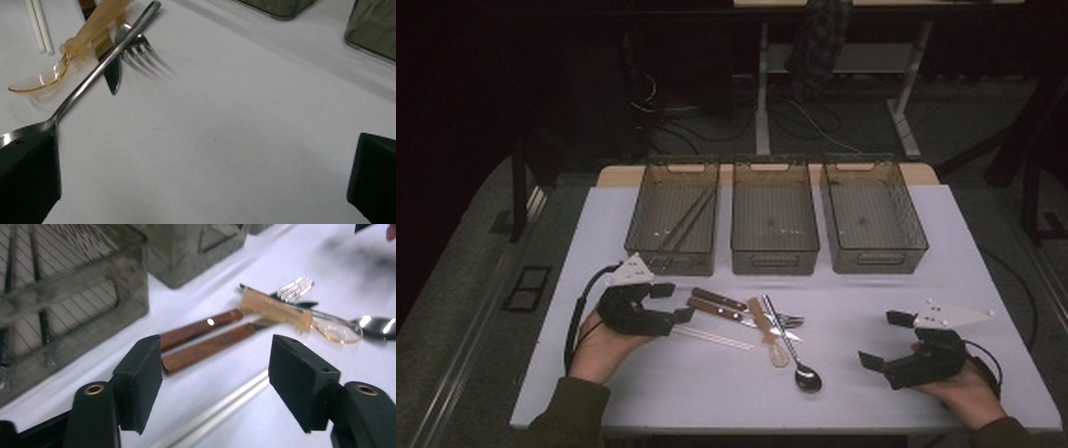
| more distant: the steel spoon at x=81, y=93 or the spot at x=201, y=140 | steel spoon at x=81, y=93 |
| 3D distance between the spot at x=201, y=140 and the steel spoon at x=81, y=93 (cm) | 8.7 |
| the spot at x=120, y=156 to the spot at x=42, y=83 dist (cm) | 9.2 |
| distance camera to the spot at x=42, y=83 (cm) | 20.3 |
| the spot at x=223, y=142 to the spot at x=313, y=101 straight line (cm) | 5.8 |
| more distant: the spot at x=120, y=156 or the spot at x=243, y=37 | spot at x=243, y=37 |
| the spot at x=223, y=142 camera depth (cm) | 16.0 |
